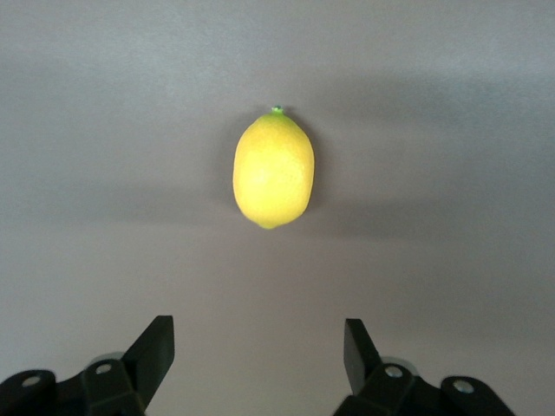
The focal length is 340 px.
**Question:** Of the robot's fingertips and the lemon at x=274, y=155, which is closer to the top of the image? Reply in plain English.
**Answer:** The lemon at x=274, y=155 is nearer the top of the image than the robot's fingertips.

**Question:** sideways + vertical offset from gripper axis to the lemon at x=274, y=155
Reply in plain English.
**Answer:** The in-plane displacement from the gripper axis to the lemon at x=274, y=155 amounts to 0.2 inches right and 3.7 inches up.

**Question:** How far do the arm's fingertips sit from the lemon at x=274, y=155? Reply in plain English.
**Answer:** The Euclidean distance from the gripper fingertips to the lemon at x=274, y=155 is 4.9 inches.

